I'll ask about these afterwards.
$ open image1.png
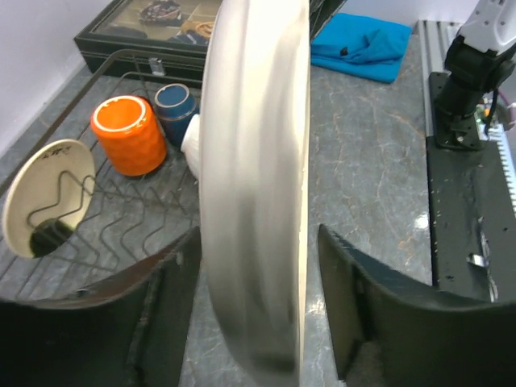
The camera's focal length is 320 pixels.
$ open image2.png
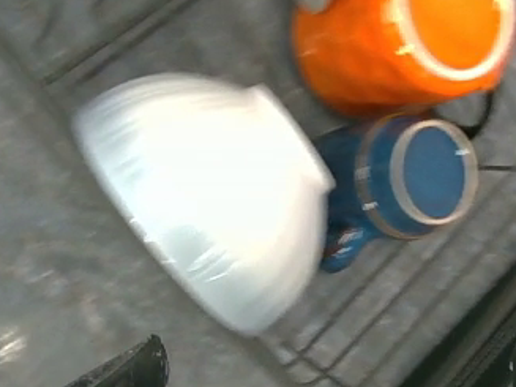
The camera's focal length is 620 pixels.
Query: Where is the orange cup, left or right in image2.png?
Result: right
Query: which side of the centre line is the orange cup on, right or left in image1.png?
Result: left
